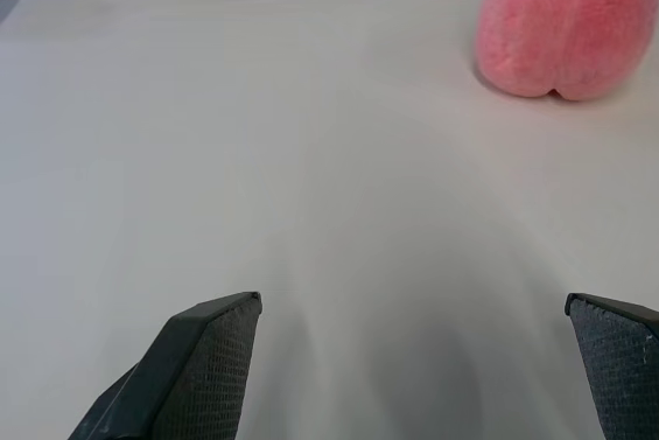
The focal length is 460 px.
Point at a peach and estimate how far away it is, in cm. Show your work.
Position in the image: (566, 42)
Endpoints: (474, 47), (646, 47)
Span in pixels = 646 − 474 = 172 px
Real span ≈ 6.6 cm
Distance = focal length × real span ÷ span in pixels = 460 × 6.6 ÷ 172 = 17.7 cm
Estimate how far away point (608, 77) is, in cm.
18.4
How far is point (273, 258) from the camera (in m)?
0.146
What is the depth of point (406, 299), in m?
0.133
